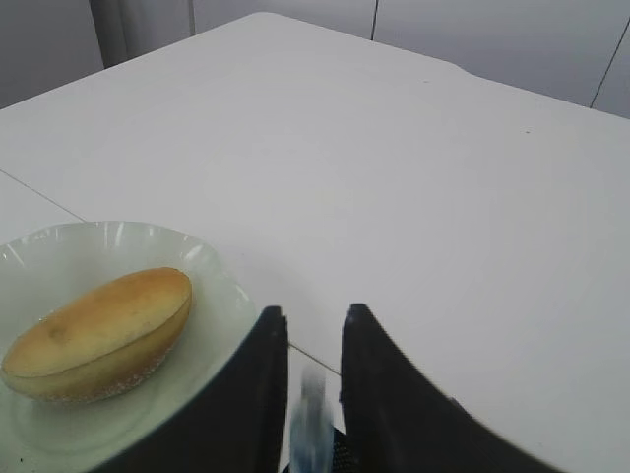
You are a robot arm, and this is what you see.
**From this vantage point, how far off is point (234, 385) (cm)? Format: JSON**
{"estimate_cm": 8.1}

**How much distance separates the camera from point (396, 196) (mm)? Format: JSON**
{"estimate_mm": 540}

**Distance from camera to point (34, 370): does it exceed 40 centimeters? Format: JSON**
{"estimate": false}

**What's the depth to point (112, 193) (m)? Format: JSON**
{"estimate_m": 0.520}

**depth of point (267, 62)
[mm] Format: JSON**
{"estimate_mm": 834}

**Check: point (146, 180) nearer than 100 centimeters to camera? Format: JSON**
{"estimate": true}

